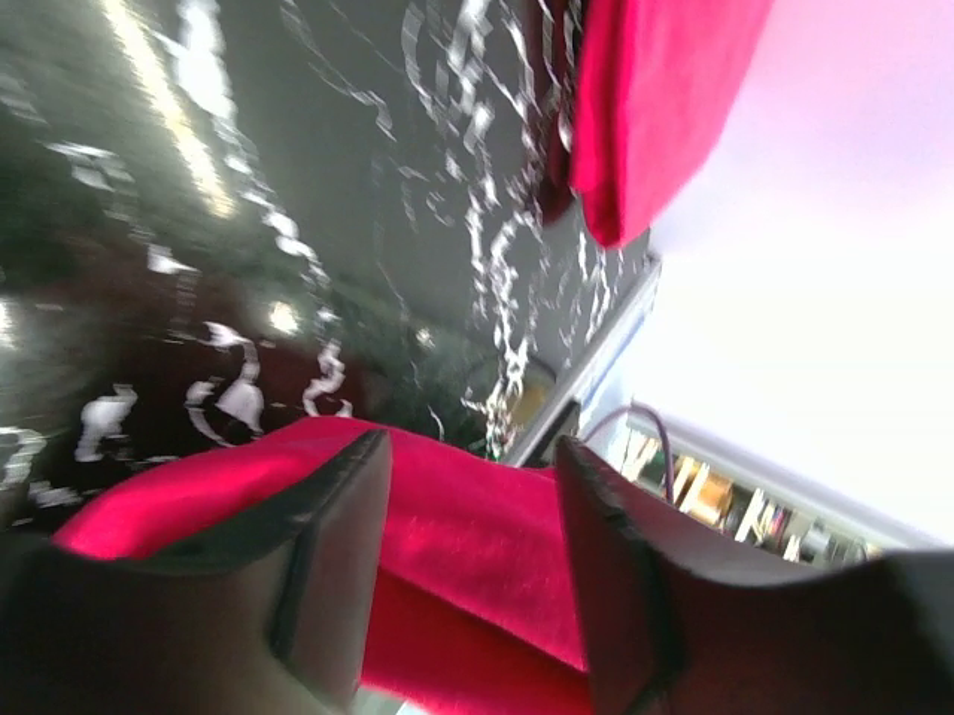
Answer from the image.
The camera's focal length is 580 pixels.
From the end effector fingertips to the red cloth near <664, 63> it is 26.3 centimeters.
